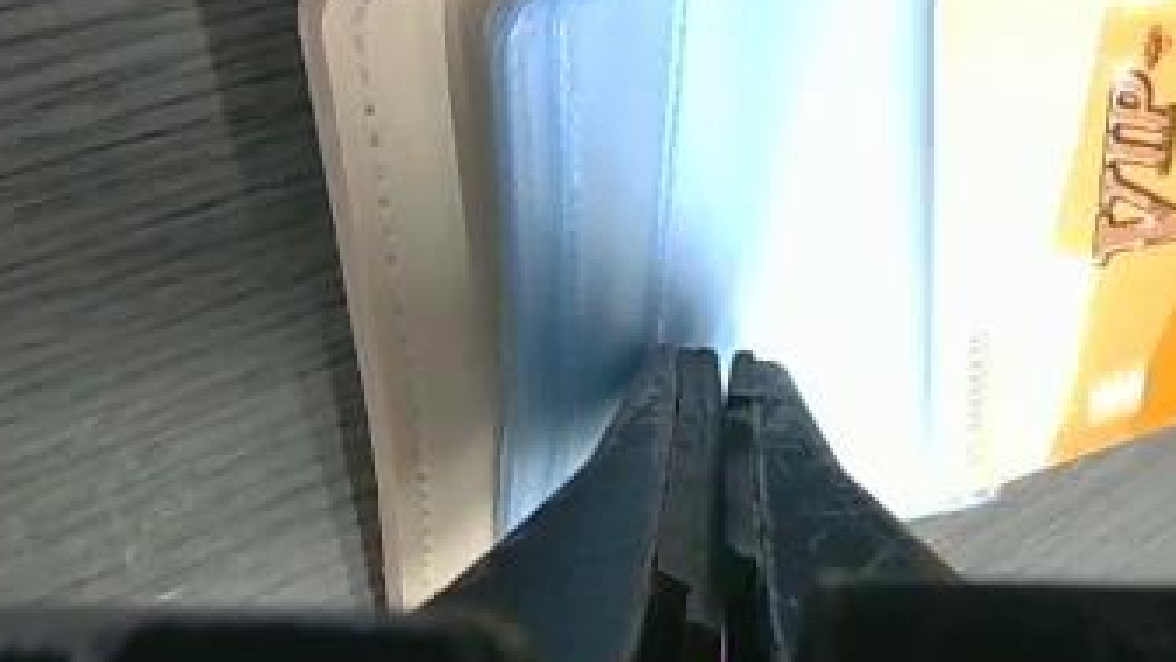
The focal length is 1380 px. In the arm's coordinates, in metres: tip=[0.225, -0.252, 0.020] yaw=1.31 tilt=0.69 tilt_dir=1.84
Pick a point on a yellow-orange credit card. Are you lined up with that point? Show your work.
Yellow-orange credit card: pixel (1135, 36)
Where the gripper would land if lowered vertically: (666, 336)
Offset right in the picture ≈ 0.051 m
Offset up in the picture ≈ 0.031 m
Picture right, in the arm's axes = (cos(yaw), sin(yaw)) = (cos(1.31), sin(1.31)) = (0.258, 0.966)
Picture up, in the arm's axes = (-sin(yaw), cos(yaw)) = (-0.966, 0.258)
Move = offset right × picture right + offset up × picture up = 0.051 × (0.258, 0.966) + 0.031 × (-0.966, 0.258) = (-0.017, 0.057) m
New position = tip + move = (0.225, -0.252) + (-0.017, 0.057) = (0.208, -0.195) m
Distance to move = √((-0.017)² + 0.057²) = 0.059 m
Lined up (within 0.02 m)? 0.059 ≥ 0.02, so no
